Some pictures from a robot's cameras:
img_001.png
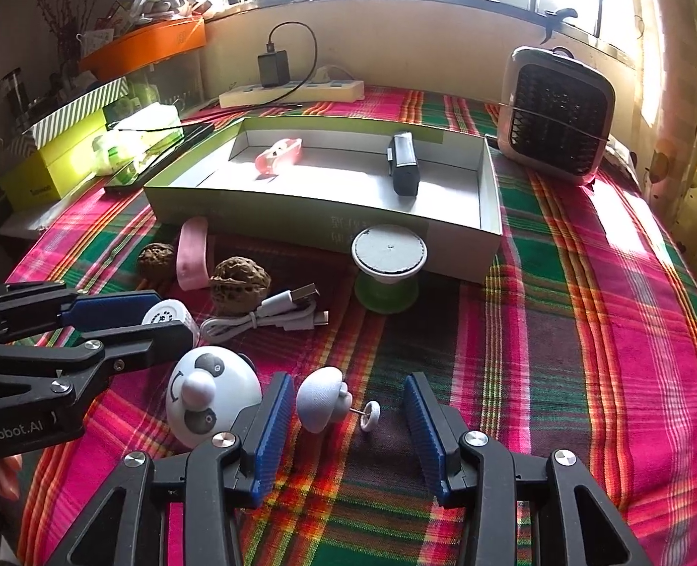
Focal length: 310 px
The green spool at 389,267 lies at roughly 13.2 centimeters from the camera.
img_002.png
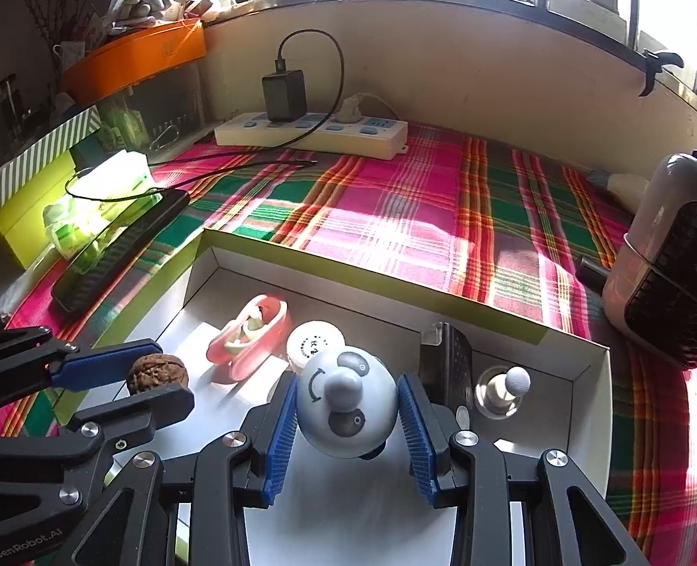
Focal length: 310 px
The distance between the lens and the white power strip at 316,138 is 32.7 centimeters.
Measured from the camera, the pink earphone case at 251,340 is 14.5 centimeters away.
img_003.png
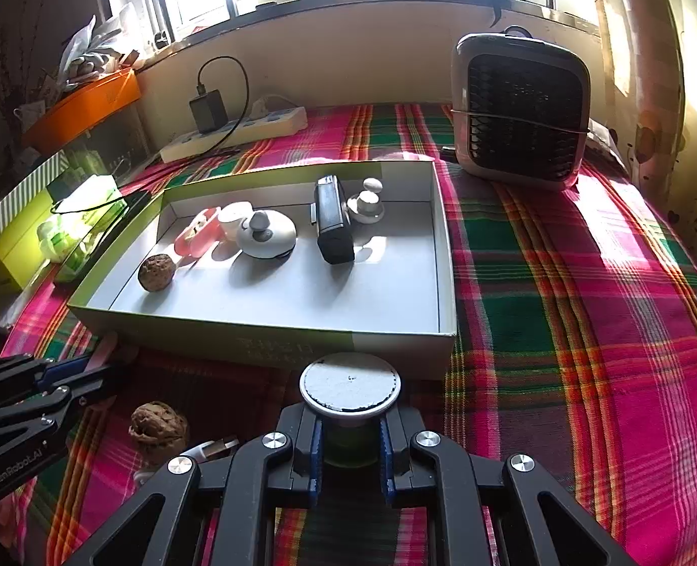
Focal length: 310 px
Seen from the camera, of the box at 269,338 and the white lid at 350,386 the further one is the box.
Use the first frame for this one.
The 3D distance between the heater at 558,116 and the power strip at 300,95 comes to 37.8 centimeters.
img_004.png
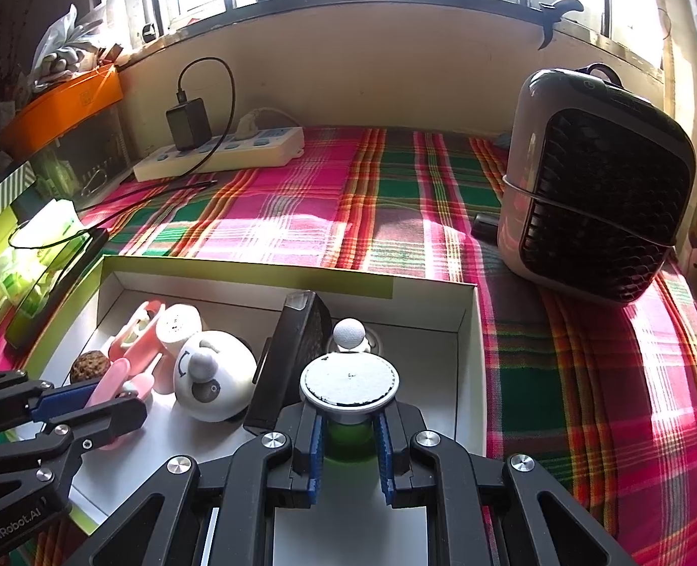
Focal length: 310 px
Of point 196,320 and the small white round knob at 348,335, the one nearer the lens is the small white round knob at 348,335.
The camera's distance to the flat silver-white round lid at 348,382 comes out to 10.1 centimeters.
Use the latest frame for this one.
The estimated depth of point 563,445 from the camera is 10.4 centimeters.
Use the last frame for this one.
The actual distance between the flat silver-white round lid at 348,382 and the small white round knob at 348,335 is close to 2.2 centimeters.
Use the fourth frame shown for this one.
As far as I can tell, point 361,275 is 13.9 centimeters from the camera.
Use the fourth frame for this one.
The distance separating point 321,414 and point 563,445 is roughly 11.5 centimeters.
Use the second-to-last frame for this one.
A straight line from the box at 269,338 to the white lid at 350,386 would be 4.2 centimeters long.
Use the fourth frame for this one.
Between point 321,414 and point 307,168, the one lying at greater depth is point 307,168.
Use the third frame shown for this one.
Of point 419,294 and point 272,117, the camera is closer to point 419,294.
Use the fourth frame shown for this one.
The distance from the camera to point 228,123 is 42.6 centimeters.
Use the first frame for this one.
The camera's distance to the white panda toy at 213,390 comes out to 10.5 centimeters.
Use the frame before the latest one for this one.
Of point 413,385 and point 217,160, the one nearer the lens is point 413,385.
